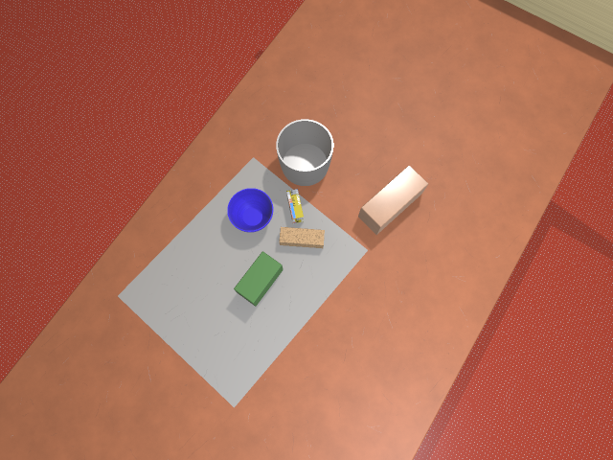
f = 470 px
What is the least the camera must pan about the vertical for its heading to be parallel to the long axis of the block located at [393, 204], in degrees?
48
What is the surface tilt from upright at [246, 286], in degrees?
90
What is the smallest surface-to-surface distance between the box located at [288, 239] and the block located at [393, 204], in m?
0.08
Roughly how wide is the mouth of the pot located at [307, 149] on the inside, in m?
0.11
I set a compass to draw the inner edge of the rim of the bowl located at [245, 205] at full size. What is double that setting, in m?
0.09
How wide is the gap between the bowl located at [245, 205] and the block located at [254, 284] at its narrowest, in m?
0.05
